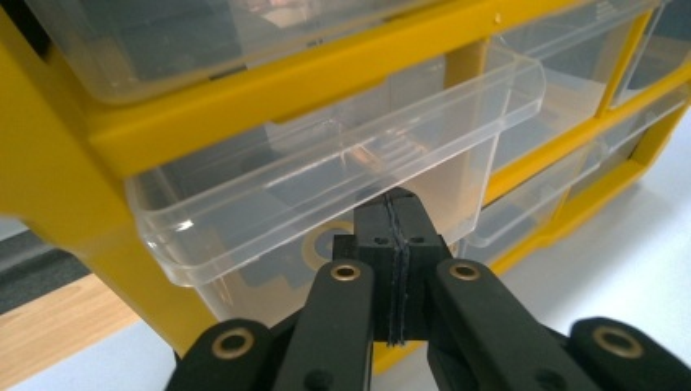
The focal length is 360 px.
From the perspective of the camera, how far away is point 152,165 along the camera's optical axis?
8.0cm

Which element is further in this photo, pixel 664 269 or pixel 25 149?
pixel 664 269

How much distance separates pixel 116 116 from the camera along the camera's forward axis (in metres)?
0.076

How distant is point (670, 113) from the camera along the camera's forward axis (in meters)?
0.288

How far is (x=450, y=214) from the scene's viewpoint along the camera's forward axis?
17.5 cm

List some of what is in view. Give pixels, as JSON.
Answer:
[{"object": "clear plastic drawer", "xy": [326, 188]}]

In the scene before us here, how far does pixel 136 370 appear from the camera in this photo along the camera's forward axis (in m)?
0.252

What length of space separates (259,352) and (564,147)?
21.5 cm

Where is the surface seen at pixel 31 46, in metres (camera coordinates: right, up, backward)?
(-0.058, 0.027, -0.065)

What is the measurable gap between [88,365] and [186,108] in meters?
0.277

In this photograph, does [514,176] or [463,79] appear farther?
[514,176]

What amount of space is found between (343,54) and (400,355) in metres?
0.208

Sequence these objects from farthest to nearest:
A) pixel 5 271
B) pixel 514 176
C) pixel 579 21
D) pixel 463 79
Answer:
pixel 5 271
pixel 514 176
pixel 579 21
pixel 463 79

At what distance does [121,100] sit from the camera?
78 millimetres

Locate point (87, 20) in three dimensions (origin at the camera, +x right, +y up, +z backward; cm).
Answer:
(-5.1, 3.5, -6.9)

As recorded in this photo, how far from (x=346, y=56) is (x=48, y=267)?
154.1 cm

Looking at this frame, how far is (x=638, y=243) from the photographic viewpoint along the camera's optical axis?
288 mm

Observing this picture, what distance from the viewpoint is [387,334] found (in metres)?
0.088
